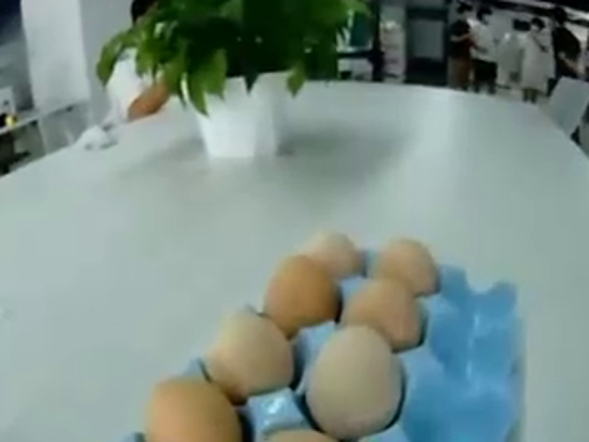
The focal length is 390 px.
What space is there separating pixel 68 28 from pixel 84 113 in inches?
30.24

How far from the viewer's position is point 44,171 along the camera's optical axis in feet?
2.220

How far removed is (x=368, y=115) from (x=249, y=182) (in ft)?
1.604

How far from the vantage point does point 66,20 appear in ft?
7.892

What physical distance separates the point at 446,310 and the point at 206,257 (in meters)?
0.209

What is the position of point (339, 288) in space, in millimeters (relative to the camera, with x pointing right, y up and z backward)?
(25, -37, -210)

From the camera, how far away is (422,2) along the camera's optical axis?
213.73 inches

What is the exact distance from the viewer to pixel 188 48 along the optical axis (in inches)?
17.32

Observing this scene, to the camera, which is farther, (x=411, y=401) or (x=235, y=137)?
(x=235, y=137)

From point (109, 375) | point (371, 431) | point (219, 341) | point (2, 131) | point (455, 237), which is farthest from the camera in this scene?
point (2, 131)

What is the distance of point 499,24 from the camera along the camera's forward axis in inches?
194.63

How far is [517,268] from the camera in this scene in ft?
0.951

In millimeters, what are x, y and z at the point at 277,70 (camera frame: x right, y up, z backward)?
(-24, 213, -513)

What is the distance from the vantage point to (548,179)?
49.9 centimetres

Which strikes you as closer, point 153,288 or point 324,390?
point 324,390

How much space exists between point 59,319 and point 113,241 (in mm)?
126

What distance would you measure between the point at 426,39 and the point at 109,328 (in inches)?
263.34

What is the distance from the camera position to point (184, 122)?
92.2 cm

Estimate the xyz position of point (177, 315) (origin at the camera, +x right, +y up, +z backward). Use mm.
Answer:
(-83, -65, -257)

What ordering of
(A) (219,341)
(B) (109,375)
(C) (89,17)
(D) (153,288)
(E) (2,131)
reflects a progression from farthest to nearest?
(C) (89,17), (E) (2,131), (D) (153,288), (B) (109,375), (A) (219,341)

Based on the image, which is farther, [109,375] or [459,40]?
[459,40]

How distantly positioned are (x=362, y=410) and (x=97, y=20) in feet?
10.870

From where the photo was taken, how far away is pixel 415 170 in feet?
1.691
